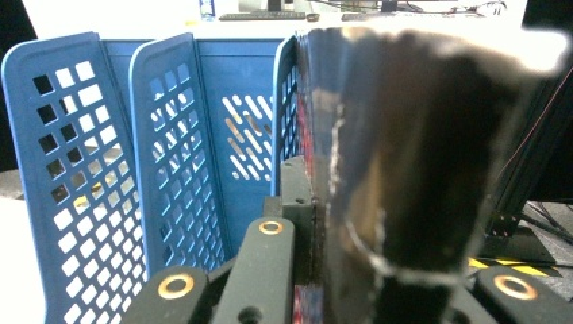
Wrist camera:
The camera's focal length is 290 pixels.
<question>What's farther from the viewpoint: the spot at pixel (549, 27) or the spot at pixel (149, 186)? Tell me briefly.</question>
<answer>The spot at pixel (549, 27) is the more distant one.</answer>
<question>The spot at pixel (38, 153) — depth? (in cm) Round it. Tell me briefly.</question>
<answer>Looks like 20 centimetres.</answer>
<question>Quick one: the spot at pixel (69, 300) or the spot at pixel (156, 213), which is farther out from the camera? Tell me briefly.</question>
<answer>Farther: the spot at pixel (69, 300)</answer>
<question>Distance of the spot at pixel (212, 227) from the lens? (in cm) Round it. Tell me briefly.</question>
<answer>Its depth is about 29 centimetres.</answer>
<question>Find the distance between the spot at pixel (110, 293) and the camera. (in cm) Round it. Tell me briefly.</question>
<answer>It's roughly 27 centimetres from the lens.</answer>
